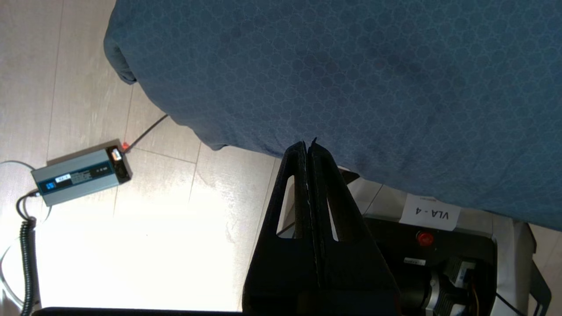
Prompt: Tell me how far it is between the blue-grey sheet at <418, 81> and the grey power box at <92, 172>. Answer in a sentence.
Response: That's roughly 0.790 metres.

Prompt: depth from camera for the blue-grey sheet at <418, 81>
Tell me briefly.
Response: Estimated at 0.166 metres.

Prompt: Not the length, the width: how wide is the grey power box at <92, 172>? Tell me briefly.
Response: Something like 0.098 metres.

